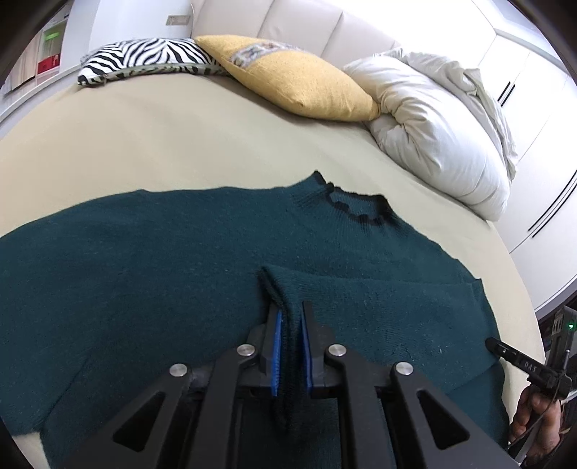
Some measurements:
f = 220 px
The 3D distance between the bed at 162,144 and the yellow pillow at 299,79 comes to 10.2 inches.
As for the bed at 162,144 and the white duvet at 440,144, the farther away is the white duvet.
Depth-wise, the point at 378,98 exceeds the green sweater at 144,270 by 14.7 inches.
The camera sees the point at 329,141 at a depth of 13.0 inches.
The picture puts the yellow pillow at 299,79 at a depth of 11.5 inches.
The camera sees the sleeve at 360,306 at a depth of 5.9 inches.
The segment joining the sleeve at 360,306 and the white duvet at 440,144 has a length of 16.3 inches.
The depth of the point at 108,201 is 4.5 inches.
